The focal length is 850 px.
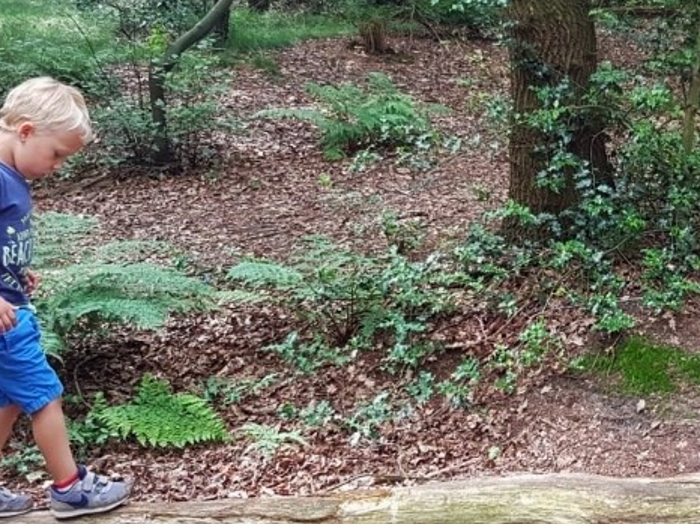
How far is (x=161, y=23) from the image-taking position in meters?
10.7

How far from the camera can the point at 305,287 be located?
18.7ft

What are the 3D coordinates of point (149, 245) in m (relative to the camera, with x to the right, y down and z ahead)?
(-1.33, -0.11, 5.78)

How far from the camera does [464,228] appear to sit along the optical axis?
6.96 m

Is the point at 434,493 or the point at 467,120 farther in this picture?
the point at 467,120

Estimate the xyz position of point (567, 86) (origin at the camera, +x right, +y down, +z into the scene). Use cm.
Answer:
(145, -117, 551)

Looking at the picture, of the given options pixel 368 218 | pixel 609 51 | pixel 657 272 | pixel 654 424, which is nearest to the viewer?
pixel 654 424

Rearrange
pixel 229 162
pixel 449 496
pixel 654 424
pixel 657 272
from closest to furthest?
pixel 449 496
pixel 654 424
pixel 657 272
pixel 229 162

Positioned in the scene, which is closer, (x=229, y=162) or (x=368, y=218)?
(x=368, y=218)

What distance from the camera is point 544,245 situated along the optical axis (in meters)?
5.80

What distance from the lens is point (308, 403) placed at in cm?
524

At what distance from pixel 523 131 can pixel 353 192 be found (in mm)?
2430

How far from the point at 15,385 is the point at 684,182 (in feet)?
14.0

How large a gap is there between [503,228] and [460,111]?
566cm

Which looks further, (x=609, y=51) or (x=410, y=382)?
(x=609, y=51)

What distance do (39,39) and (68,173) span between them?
2.92 metres

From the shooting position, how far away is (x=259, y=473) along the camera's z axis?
462 centimetres

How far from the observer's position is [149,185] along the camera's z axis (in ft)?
31.5

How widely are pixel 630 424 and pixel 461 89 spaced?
882 centimetres

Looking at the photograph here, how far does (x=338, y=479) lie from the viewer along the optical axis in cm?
448

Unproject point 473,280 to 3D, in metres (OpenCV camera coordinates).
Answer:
(0.86, 0.12, 5.77)

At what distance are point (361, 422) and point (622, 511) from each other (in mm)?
2066

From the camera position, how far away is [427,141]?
22.3 ft
